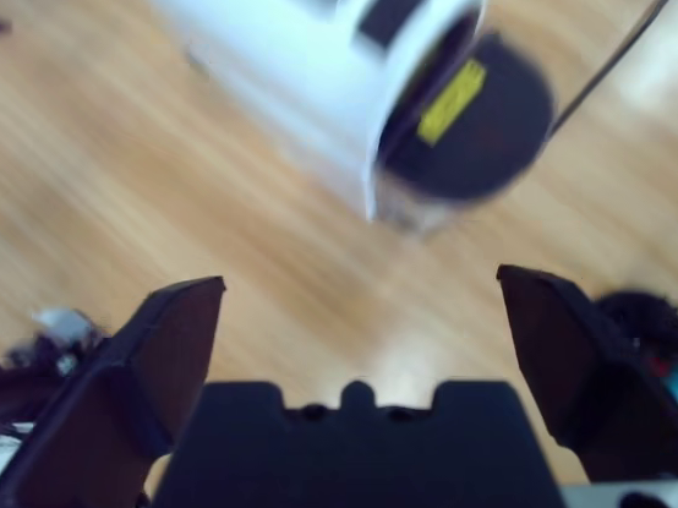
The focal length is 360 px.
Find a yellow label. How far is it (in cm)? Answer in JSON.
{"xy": [450, 100], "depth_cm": 20.5}
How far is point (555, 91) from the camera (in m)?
0.366
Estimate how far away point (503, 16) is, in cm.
36.9
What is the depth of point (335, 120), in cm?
19.5
